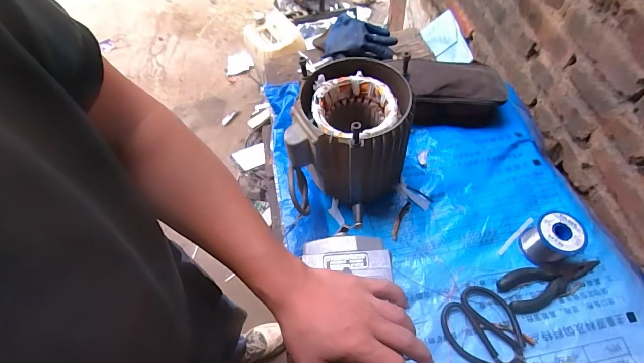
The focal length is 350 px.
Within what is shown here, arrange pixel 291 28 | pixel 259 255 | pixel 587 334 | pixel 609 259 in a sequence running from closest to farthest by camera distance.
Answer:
pixel 259 255, pixel 587 334, pixel 609 259, pixel 291 28

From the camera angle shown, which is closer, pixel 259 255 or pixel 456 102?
pixel 259 255

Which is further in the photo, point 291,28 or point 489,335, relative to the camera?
point 291,28

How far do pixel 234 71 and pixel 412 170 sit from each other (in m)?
1.94

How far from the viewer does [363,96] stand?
0.54m

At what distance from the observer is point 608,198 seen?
0.68m

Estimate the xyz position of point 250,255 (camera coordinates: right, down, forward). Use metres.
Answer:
(-0.067, 0.069, 0.330)

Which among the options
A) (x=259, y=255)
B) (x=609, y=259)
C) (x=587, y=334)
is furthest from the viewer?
(x=609, y=259)

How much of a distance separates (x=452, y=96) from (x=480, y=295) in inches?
13.15

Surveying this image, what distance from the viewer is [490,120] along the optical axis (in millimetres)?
644

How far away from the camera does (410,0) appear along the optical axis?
1.32 m

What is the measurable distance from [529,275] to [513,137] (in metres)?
0.25

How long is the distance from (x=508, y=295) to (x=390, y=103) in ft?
1.05

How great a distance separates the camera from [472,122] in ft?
2.14

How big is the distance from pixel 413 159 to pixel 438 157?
0.04 metres

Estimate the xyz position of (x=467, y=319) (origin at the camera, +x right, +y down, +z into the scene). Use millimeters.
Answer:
(200, 189, 487)

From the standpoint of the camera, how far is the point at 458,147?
621mm

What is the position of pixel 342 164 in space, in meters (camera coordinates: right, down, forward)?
(0.027, -0.023, 0.481)

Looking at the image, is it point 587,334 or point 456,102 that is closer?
point 587,334

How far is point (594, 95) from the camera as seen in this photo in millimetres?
664

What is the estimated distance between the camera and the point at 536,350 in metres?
0.46

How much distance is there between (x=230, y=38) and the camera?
2.62 meters

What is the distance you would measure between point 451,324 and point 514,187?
253 millimetres
